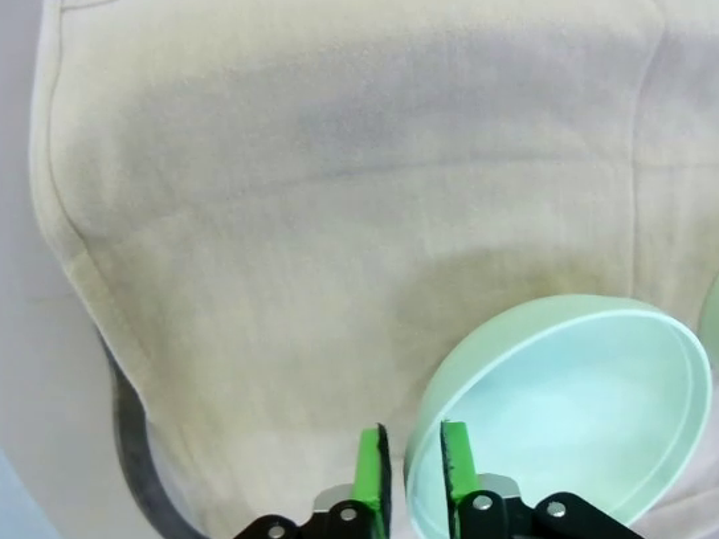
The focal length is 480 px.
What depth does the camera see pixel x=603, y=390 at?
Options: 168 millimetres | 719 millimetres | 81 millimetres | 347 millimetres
168 millimetres
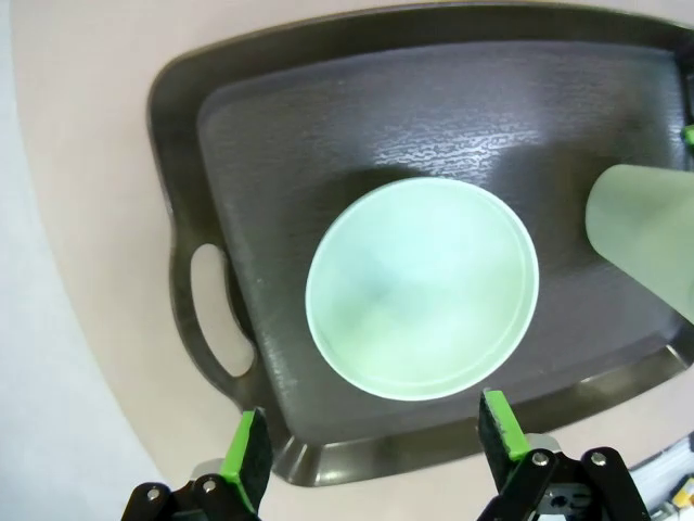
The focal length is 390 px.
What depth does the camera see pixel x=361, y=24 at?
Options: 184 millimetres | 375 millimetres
184 millimetres
